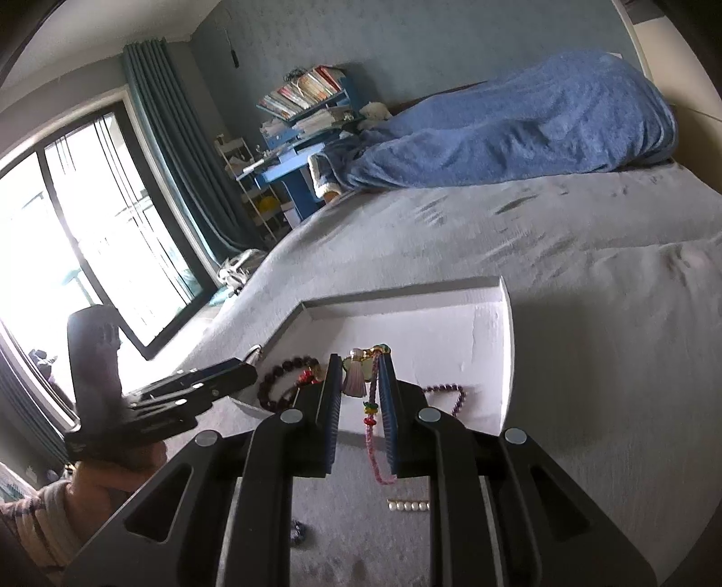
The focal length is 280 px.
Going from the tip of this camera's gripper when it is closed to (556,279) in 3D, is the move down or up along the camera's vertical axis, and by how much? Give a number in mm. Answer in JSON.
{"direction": "up", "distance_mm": 57}

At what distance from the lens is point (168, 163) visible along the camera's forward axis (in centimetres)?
147.2

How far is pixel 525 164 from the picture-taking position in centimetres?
64.6

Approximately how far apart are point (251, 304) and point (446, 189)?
643 mm

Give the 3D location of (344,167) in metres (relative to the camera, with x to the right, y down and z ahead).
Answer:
(-0.050, -0.505, 1.012)

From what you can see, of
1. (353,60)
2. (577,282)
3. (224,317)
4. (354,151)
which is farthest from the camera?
(353,60)

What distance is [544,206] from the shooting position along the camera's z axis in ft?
1.453

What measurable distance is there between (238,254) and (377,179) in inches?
54.39

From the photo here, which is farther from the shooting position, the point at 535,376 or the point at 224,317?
the point at 224,317

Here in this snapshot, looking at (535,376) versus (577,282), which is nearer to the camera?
(535,376)

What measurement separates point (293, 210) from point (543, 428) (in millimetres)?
2127

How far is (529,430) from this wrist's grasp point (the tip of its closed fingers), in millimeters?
152

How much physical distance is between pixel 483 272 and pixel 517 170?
0.554 m

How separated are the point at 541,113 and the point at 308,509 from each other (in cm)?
107.2

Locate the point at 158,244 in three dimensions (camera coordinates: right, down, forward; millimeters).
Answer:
(-1511, -396, 1688)

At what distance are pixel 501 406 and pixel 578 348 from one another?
98 mm

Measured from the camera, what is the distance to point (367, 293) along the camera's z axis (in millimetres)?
363

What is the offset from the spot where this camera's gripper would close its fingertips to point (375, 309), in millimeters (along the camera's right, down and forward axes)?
(23, -19, 241)

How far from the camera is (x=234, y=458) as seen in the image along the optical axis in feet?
0.206

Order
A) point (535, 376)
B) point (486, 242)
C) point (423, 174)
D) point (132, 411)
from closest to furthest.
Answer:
point (132, 411)
point (535, 376)
point (486, 242)
point (423, 174)

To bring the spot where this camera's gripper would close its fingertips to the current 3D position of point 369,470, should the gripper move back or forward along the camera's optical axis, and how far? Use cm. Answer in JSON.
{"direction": "forward", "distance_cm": 6.8}

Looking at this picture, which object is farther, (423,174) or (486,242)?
(423,174)

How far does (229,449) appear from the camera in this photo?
0.065 m

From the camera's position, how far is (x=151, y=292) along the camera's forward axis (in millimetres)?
1676

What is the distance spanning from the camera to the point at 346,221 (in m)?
0.821

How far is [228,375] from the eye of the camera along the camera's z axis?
0.186m

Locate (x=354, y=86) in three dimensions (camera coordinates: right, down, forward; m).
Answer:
(-0.018, -1.319, 1.380)
